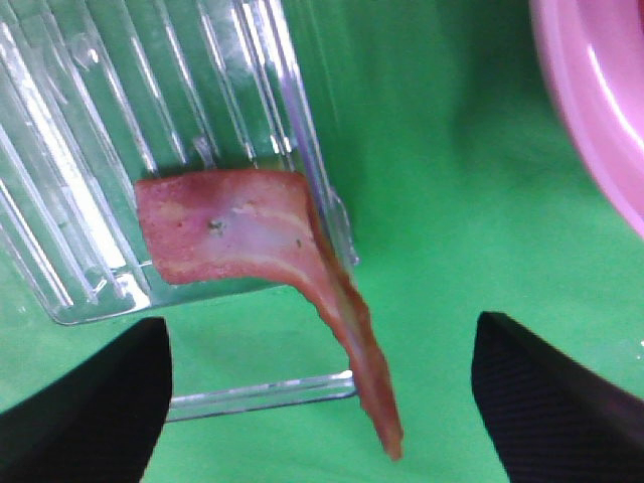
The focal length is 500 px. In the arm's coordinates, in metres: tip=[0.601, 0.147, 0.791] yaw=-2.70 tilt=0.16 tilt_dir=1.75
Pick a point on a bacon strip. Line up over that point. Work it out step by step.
Bacon strip: at (219, 223)
Where the gripper would land: (323, 268)
Error right in the image: about -0.035 m
Error up in the image: about 0.002 m
Image right, in the arm's axes = (cos(yaw), sin(yaw)) = (cos(-2.70), sin(-2.70)) = (-0.904, -0.427)
Image up, in the arm's axes = (-sin(yaw), cos(yaw)) = (0.427, -0.904)
Move = error right * image right + error up * image up = -0.035 * (-0.904, -0.427) + 0.002 * (0.427, -0.904) = (0.032, 0.013) m
Goal = tip + move = (0.601, 0.147) + (0.032, 0.013) = (0.633, 0.160) m
Distance to move = sqrt(0.032^2 + 0.013^2) = 0.035 m
Lined up to begin with (within 0.02 m)? 0.035 >= 0.02, so no
